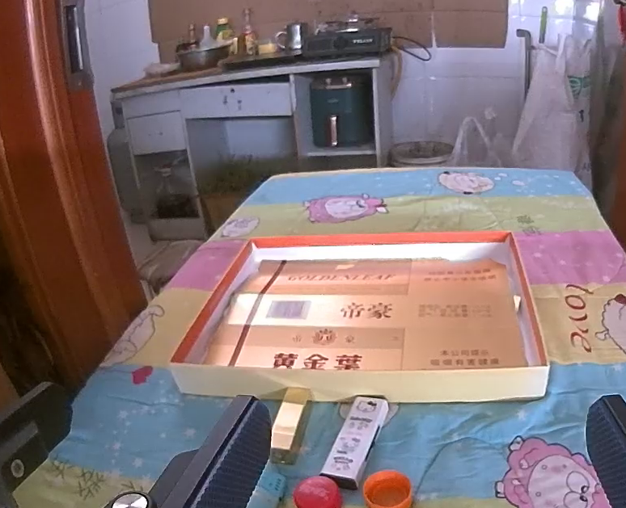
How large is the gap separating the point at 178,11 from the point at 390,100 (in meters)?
1.239

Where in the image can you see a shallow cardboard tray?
(361, 387)

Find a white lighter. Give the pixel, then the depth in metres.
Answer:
(355, 441), 0.324 metres

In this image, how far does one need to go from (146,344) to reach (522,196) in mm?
546

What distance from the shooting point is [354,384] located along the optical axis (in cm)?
36.1

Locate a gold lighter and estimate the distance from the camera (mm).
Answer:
[290, 423], 343 mm

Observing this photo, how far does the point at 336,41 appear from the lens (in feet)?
5.671

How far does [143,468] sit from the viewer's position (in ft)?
1.105

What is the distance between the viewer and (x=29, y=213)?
39.6 centimetres

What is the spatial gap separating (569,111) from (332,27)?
96.1cm

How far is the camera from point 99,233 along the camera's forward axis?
479 millimetres

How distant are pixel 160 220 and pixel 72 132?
2.007 meters

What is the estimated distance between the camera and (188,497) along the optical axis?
3.29 inches

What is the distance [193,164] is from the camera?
2.154m

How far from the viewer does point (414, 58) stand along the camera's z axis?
2.102m

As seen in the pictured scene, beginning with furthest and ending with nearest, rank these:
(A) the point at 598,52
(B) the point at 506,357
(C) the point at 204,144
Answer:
(C) the point at 204,144
(A) the point at 598,52
(B) the point at 506,357

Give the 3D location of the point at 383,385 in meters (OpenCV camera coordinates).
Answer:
(0.050, 0.097, 0.355)

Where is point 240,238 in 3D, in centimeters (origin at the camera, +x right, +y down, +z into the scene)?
(-9.9, -2.1, 67.3)

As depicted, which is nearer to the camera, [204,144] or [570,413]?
[570,413]

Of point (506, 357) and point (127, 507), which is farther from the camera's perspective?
point (506, 357)
